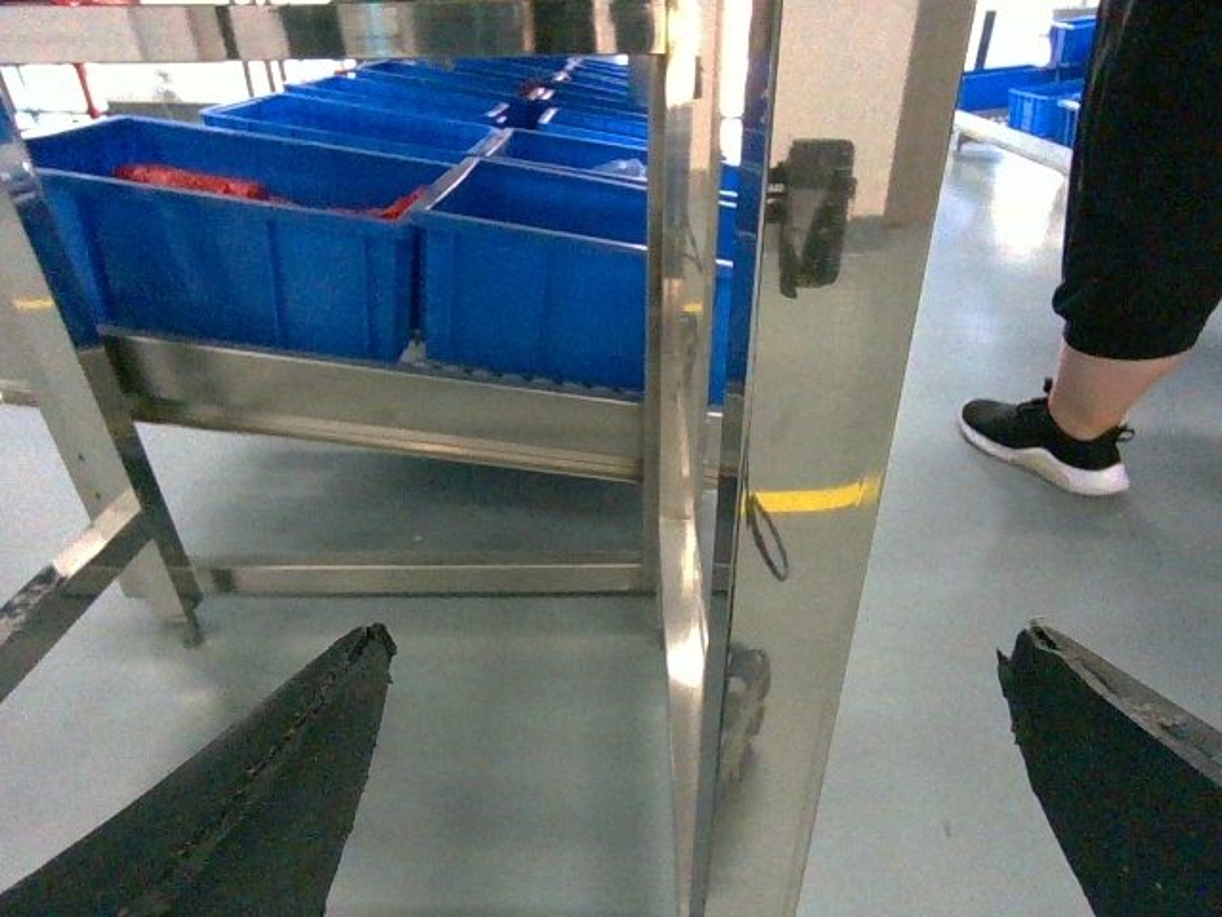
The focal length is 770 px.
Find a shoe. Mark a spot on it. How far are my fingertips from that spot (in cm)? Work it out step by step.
Where the fingertips would meet: at (691, 650), depth ≈ 10.1 cm
Shoe: at (1041, 436), depth ≈ 127.7 cm
Forward = object depth - fingertip depth = 127.7 - 10.1 = 117.6 cm
Right of the fingertips ≈ 69.1 cm
Down from the fingertips ≈ -9.1 cm
Total distance = √(forward² + right² + down²) = √(117.6² + 69.1² + (-9.1)²) = 136.7 cm
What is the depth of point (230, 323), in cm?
87.0
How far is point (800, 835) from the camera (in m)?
0.29
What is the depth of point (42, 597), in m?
0.68
